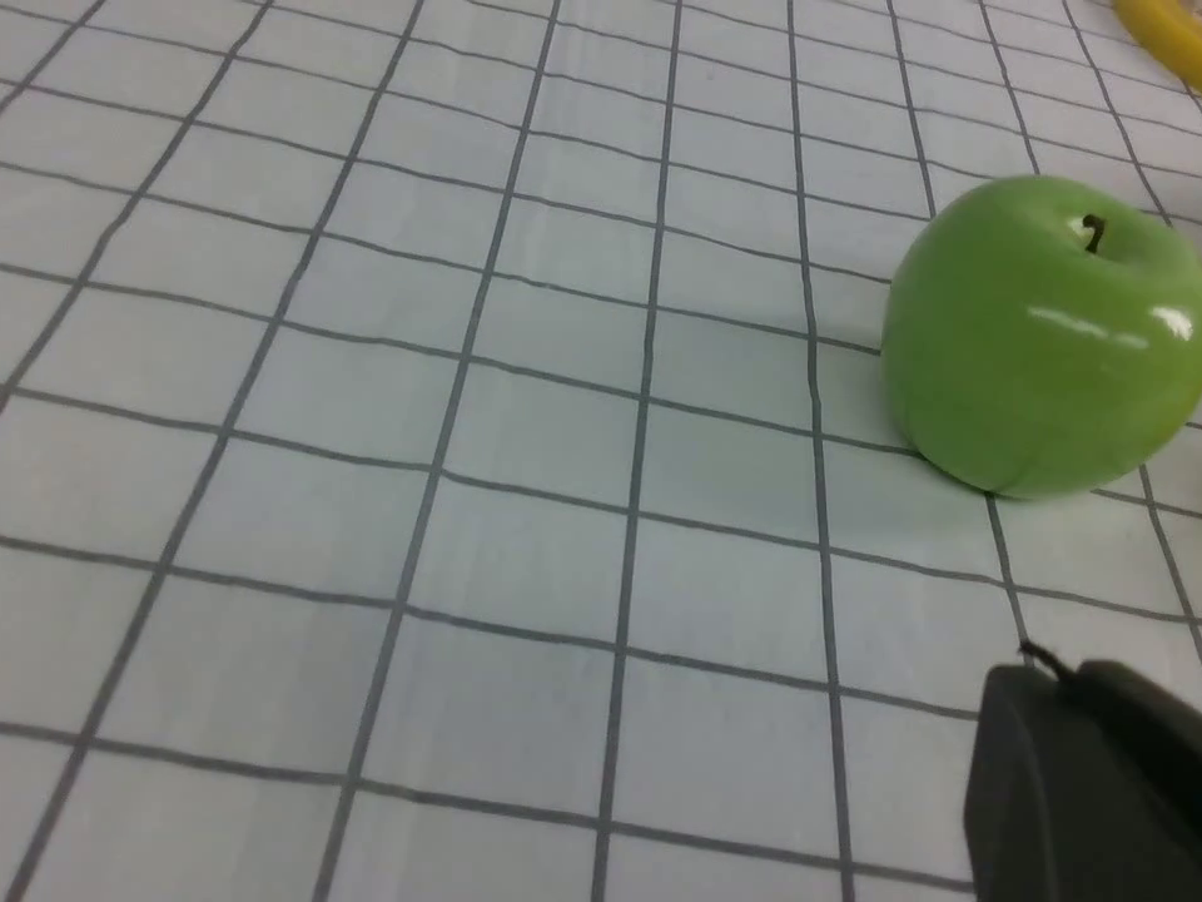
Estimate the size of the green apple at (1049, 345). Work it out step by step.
True span ≈ 7.7 cm
Opposite edges: (897, 269), (1189, 415)
Span in the image = √((1189 − 897)² + (415 − 269)²) = 326 px
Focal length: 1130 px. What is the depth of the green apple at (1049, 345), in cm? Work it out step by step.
Depth = focal length × true span ÷ span in the image = 1130 × 7.7 ÷ 326 = 26.7 cm
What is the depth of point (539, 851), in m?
0.213
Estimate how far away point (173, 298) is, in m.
0.290
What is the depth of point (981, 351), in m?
0.269
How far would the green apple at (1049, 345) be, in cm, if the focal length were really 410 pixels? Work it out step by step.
Depth = focal length × true span ÷ span in the image = 410 × 7.7 ÷ 326 = 9.7 cm
